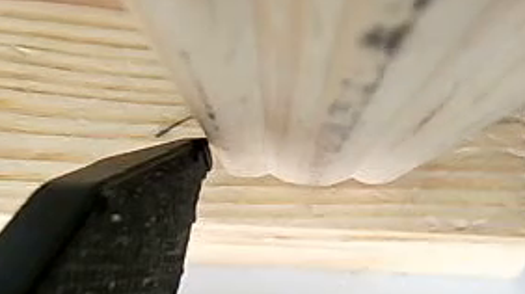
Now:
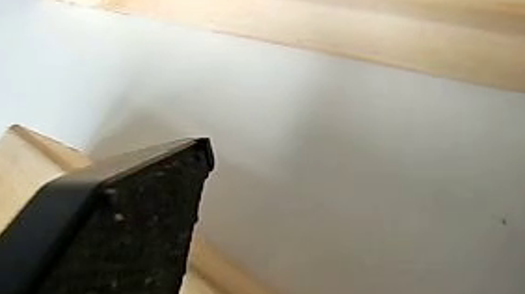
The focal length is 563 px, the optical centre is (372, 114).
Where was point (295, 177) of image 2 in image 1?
out of view
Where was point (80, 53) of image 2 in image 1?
out of view
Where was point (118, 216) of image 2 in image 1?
on the gripper
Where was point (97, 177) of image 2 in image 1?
on the gripper
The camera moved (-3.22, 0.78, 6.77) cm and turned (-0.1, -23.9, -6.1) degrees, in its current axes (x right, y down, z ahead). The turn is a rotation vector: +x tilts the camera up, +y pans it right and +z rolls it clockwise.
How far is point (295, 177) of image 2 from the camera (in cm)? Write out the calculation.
Match in image 1: out of view, so can't triangulate
Estimated depth ≈ 11.1 cm
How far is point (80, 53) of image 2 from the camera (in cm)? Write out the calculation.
Match in image 1: out of view, so can't triangulate
Estimated depth ≈ 14.8 cm
